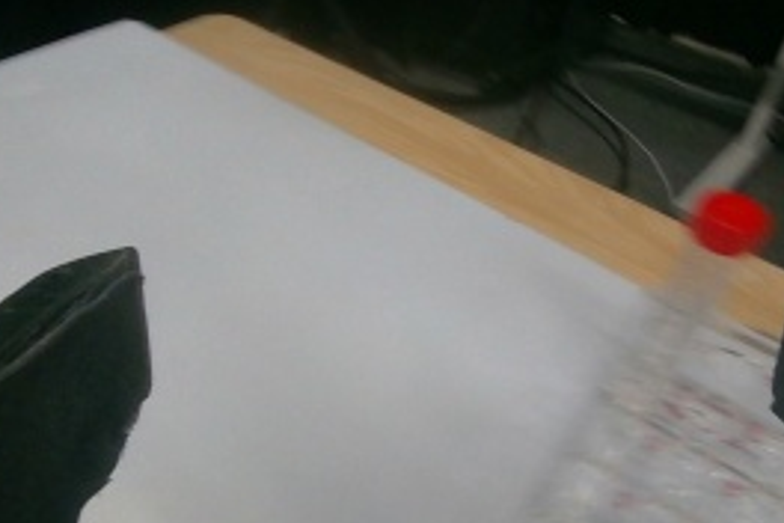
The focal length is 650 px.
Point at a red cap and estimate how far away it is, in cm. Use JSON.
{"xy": [729, 224], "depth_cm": 19.6}
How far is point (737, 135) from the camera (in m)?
1.673
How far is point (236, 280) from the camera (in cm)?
34.1
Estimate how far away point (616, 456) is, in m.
0.271
